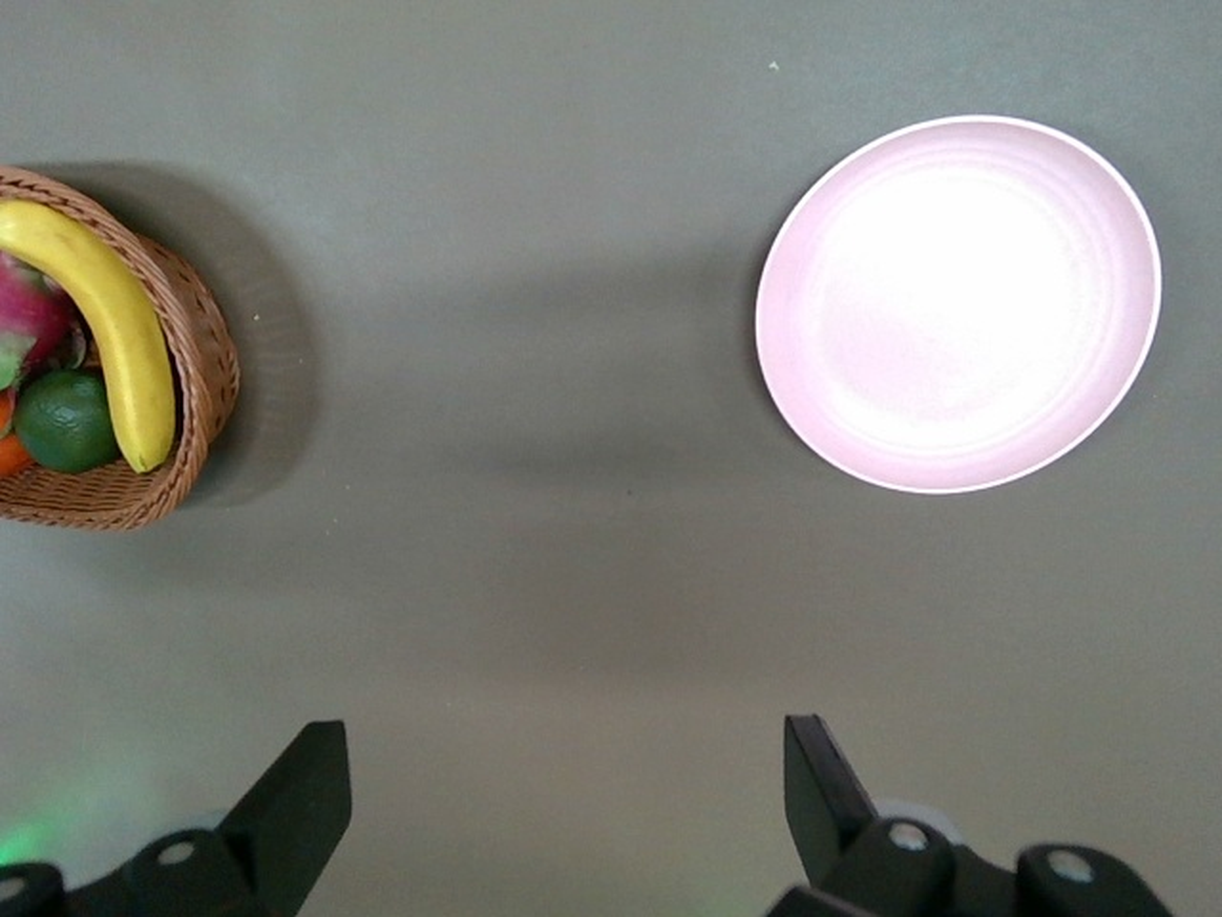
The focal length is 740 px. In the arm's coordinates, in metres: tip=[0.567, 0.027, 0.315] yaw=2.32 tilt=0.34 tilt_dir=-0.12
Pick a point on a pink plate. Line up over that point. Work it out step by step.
Pink plate: at (957, 314)
Spot straight below the gripper: (728, 392)
Error right in the picture ≈ 0.124 m
Error up in the picture ≈ 0.053 m
Picture right, in the arm's axes = (cos(yaw), sin(yaw)) = (cos(2.32), sin(2.32)) = (-0.681, 0.732)
Picture up, in the arm's axes = (-sin(yaw), cos(yaw)) = (-0.732, -0.681)
Move = error right × picture right + error up × picture up = 0.124 × (-0.681, 0.732) + 0.053 × (-0.732, -0.681) = (-0.123, 0.055) m
Target = tip + move = (0.567, 0.027) + (-0.123, 0.055) = (0.444, 0.082) m
Length of the move = √((-0.123)² + 0.055²) = 0.135 m
Lined up already (within 0.02 m)? 0.135 ≥ 0.02, so no
